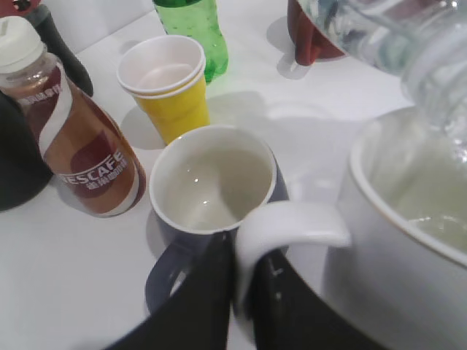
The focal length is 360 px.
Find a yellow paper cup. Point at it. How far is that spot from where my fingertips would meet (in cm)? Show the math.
Where the fingertips would meet: pixel (240, 257), depth ≈ 12.0 cm
Yellow paper cup: pixel (161, 71), depth ≈ 31.8 cm
Ahead = object depth − fingertip depth = 31.8 − 12.0 = 19.8 cm
Right of the fingertips ≈ -6.6 cm
Down from the fingertips ≈ -11.3 cm
Distance = √(ahead² + right² + down²) = √(19.8² + (-6.6)² + (-11.3)²) = 23.7 cm
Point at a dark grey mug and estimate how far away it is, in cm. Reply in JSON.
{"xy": [216, 173], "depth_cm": 25.9}
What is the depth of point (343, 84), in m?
0.354
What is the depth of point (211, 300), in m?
0.078
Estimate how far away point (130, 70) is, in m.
0.299
